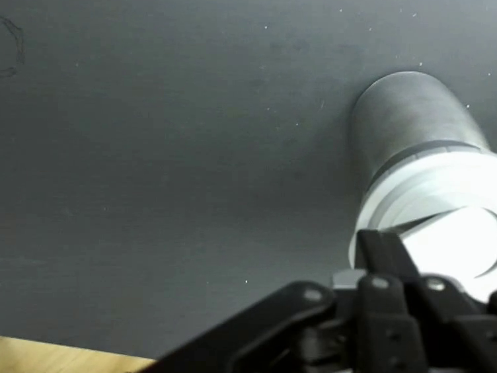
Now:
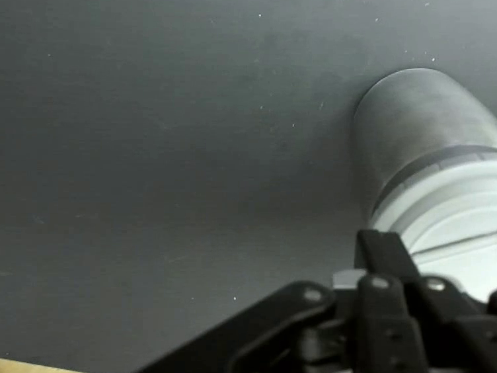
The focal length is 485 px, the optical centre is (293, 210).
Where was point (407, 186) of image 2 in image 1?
[389, 176]
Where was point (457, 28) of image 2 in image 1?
[441, 35]
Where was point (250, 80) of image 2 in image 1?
[258, 84]
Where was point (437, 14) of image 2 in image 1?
[423, 23]
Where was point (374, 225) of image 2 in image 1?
[364, 207]
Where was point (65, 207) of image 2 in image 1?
[92, 202]
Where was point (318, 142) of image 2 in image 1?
[320, 139]
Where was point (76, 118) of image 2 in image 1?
[102, 120]
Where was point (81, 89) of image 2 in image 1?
[106, 95]
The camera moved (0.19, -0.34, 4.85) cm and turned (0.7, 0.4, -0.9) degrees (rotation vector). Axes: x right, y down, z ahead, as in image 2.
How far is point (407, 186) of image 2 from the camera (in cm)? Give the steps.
Match in image 1: (389, 176)
Lens distortion: small
Without the rotation = (389, 176) rotated by (-0.7, -0.4, 0.9) degrees = (386, 183)
Disparity in x = 386 - 407 = -21 px
Pixels from centre = 386 - 293 = 93 px
Depth = (focal length · move right - pixels from centre · move ahead) / disparity = (485 · 0.19 - 93 · 4.85) / (-21) = (92.15 - 451.05) / (-21) = -358.9 / (-21) = 17.1 cm
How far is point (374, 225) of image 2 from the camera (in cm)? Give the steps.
Match in image 1: (364, 207)
Lens distortion: small
Without the rotation = (364, 207) rotated by (-0.7, -0.4, 0.9) degrees = (361, 214)
Disparity in x = 361 - 374 = -13 px
Pixels from centre = 361 - 293 = 68 px
Depth = (focal length · move right - pixels from centre · move ahead) / disparity = (485 · 0.19 - 68 · 4.85) / (-13) = (92.15 - 329.8) / (-13) = -237.65 / (-13) = 18.3 cm
